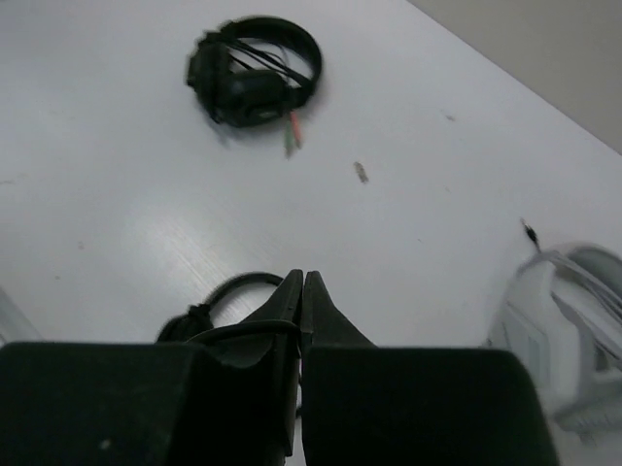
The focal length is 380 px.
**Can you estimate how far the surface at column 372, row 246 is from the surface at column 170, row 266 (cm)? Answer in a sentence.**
Going straight from the surface at column 170, row 266 to the surface at column 372, row 246 covers 23.1 cm.

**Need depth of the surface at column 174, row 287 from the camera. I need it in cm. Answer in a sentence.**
The distance from the camera to the surface at column 174, row 287 is 41.0 cm.

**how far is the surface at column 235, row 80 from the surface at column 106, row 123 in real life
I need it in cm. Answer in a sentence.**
A straight line from the surface at column 106, row 123 to the surface at column 235, row 80 would be 18.2 cm long.

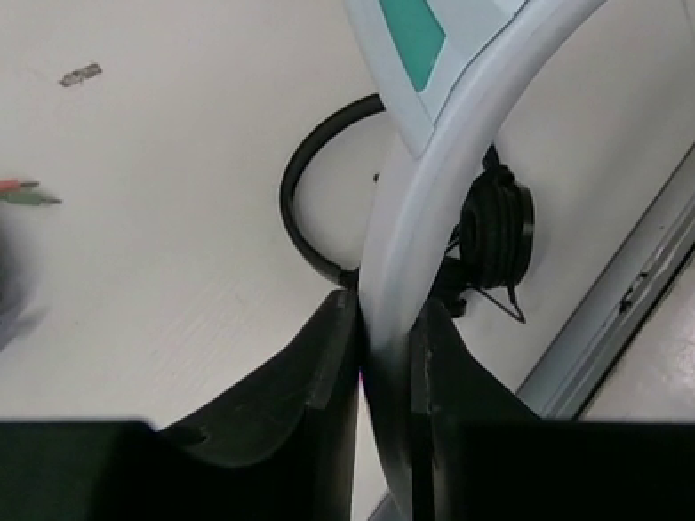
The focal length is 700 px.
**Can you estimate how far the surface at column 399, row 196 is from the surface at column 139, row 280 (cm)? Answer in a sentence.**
Going straight from the surface at column 139, row 280 to the surface at column 399, row 196 covers 39.8 cm.

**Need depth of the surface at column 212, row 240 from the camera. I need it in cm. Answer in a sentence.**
The distance from the camera to the surface at column 212, row 240 is 49.3 cm.

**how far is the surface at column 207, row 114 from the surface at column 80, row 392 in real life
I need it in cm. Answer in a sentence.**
A straight line from the surface at column 80, row 392 to the surface at column 207, row 114 would be 20.8 cm long.

